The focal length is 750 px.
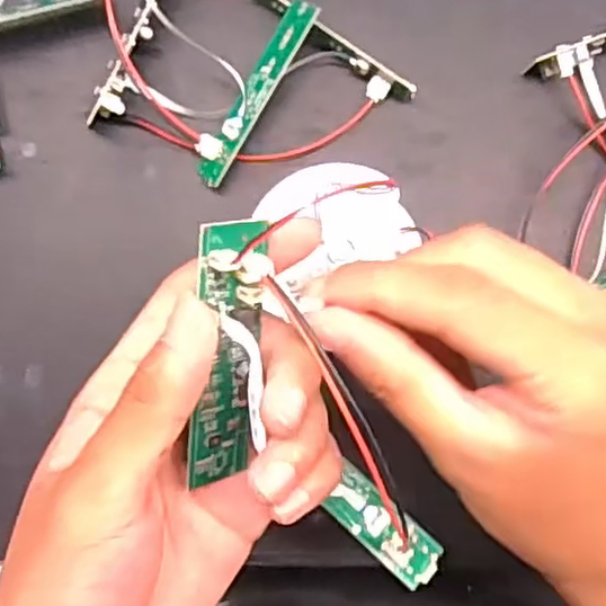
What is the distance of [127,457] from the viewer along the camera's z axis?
0.194m

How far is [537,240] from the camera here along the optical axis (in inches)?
12.79

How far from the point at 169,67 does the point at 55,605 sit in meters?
0.225

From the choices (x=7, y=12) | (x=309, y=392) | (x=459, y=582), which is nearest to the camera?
(x=309, y=392)

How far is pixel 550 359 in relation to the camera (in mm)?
181

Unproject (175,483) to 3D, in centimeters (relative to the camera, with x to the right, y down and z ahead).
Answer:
(-3.9, 5.6, 23.1)

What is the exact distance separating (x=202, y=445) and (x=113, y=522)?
0.126 feet

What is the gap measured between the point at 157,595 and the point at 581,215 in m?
0.229

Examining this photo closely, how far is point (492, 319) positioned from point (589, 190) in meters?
0.166

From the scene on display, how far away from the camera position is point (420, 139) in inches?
12.81

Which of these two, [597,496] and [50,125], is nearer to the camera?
[597,496]

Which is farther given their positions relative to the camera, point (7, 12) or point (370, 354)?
point (7, 12)

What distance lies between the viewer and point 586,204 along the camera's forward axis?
321 mm

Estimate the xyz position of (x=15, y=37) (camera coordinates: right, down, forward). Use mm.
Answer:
(-124, -115, 331)

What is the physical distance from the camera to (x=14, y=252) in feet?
1.085

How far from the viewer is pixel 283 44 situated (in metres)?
0.308

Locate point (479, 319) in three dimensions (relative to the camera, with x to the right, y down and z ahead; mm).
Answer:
(45, 4, 187)

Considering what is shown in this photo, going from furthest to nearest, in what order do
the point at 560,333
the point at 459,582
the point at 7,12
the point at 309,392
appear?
1. the point at 459,582
2. the point at 7,12
3. the point at 309,392
4. the point at 560,333

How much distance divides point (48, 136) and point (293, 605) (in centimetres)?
24.4

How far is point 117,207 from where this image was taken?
330 millimetres

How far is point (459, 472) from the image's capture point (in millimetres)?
208

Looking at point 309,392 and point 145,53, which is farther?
point 145,53
